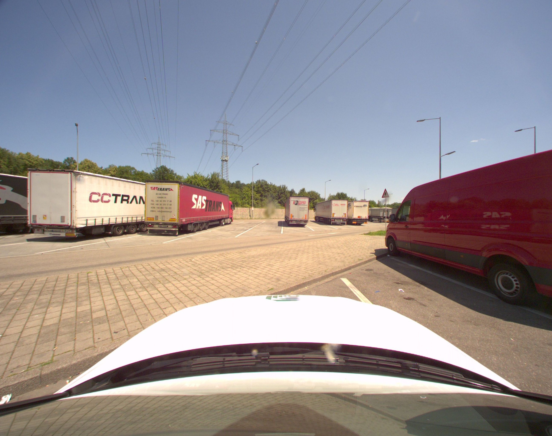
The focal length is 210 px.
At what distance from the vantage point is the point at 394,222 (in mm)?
7901

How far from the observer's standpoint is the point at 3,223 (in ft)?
43.5

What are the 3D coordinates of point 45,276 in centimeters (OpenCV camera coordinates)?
(-589, 149, 520)

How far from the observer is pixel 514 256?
3.46 metres

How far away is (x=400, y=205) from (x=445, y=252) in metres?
2.76

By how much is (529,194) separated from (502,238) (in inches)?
31.8

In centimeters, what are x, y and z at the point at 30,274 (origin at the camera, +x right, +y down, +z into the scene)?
(-649, 149, 538)

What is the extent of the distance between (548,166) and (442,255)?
9.07ft

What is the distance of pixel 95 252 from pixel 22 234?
1161 cm

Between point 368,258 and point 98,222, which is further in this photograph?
point 98,222

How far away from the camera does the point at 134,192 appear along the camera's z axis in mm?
16050

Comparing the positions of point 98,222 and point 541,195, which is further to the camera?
point 98,222

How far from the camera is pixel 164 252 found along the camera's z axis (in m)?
8.76

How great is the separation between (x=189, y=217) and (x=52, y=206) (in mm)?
7536

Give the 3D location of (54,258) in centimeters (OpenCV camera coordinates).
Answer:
(-849, 155, 778)

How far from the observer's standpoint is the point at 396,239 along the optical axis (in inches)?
303

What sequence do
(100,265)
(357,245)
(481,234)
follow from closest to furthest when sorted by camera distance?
(481,234)
(100,265)
(357,245)

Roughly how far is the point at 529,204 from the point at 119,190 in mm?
19058

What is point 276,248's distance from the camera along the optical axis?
8944mm

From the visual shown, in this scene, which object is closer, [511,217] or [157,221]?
[511,217]

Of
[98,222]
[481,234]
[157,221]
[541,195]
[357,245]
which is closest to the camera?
[541,195]

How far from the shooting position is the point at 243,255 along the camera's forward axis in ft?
24.0

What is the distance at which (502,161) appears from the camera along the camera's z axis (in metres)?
3.85
